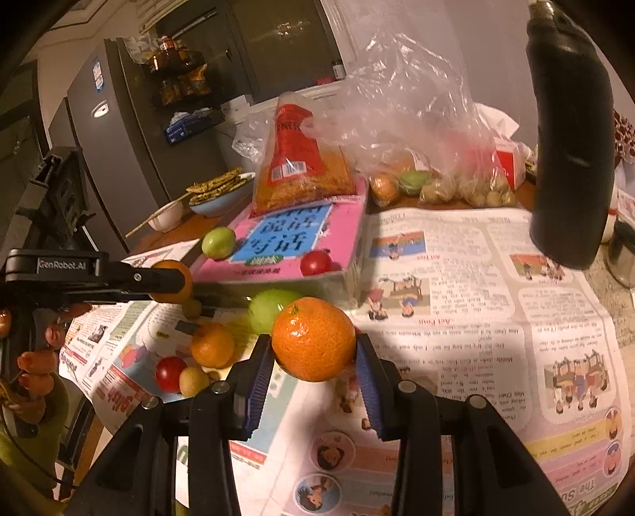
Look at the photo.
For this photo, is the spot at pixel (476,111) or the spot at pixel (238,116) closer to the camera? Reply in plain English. I'd say the spot at pixel (476,111).
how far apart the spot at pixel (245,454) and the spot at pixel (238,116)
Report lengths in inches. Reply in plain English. Somewhere around 61.1 inches.
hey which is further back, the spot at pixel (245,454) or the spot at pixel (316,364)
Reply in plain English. My answer is the spot at pixel (245,454).
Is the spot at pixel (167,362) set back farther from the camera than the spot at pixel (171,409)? Yes.
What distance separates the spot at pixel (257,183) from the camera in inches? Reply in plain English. 16.3 inches or so.
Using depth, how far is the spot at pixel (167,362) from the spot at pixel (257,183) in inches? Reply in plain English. Estimated: 13.6 inches.
